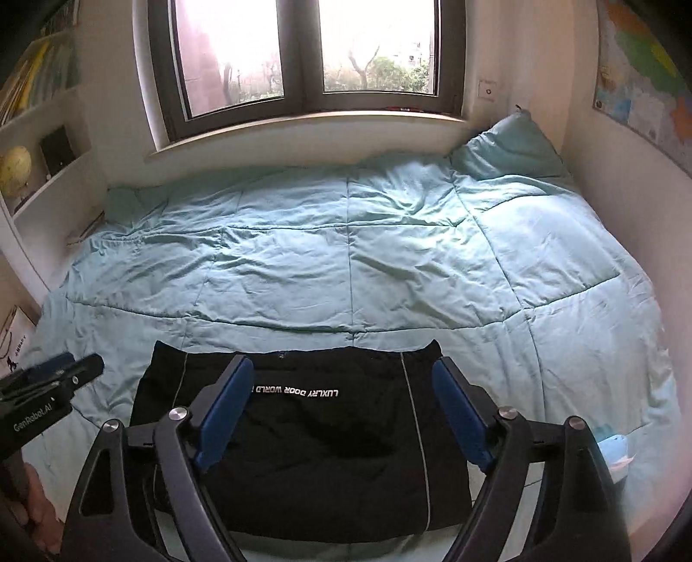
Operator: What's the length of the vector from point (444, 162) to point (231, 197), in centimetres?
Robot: Roughly 77.7 centimetres.
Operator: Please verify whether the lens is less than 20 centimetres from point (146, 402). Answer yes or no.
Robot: No.
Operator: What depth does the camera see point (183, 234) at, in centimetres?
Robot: Roughly 72.2 centimetres.
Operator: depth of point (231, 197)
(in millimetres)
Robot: Roughly 838 millimetres.
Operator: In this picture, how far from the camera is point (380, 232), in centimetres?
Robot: Roughly 71.2 centimetres.
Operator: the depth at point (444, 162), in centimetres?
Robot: Roughly 85.2 centimetres.
